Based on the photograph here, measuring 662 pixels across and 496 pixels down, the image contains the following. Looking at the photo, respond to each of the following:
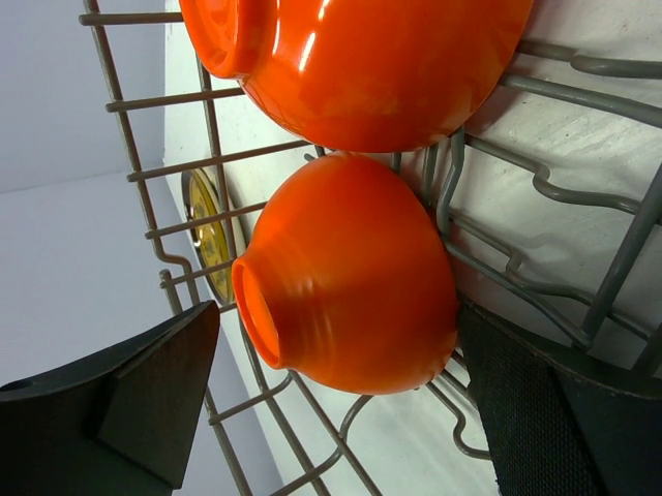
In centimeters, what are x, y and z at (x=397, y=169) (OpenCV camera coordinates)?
(2.3, -3.3, 16.0)

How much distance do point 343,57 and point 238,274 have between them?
0.10 metres

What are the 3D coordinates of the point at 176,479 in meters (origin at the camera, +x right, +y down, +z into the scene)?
(-0.045, 0.062, 0.111)

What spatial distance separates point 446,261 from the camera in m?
0.14

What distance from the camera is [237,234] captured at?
383 mm

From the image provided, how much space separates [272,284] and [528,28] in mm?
106

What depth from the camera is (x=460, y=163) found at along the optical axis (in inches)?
5.19

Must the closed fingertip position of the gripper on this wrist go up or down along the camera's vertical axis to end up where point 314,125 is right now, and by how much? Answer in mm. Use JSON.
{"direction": "up", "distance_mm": 53}

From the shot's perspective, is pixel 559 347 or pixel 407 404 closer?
pixel 559 347

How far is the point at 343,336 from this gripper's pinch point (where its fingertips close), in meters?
0.02

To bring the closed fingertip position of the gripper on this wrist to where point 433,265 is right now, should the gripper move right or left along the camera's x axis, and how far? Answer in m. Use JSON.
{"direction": "right", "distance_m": 0.033}

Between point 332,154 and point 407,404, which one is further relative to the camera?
point 407,404

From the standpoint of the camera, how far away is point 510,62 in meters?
0.11

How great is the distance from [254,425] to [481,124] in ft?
2.32

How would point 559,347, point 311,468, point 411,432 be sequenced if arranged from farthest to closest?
point 411,432 > point 311,468 > point 559,347

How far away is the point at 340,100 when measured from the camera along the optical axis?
0.10 meters

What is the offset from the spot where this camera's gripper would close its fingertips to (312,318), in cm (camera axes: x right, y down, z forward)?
(-0.8, 0.4, -1.1)

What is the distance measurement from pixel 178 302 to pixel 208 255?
27.3 centimetres

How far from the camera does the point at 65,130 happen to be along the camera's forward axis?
0.56 meters

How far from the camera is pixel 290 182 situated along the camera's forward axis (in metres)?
0.16

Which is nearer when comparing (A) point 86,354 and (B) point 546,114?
(B) point 546,114

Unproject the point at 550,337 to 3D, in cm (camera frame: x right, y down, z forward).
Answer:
(6.7, 2.6, 12.7)

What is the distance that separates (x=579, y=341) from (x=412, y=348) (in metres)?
0.05

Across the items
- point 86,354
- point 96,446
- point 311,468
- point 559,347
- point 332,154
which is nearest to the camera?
point 96,446

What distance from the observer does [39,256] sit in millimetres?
665

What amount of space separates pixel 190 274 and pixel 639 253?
0.19 meters

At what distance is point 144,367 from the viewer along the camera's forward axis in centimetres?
9.3
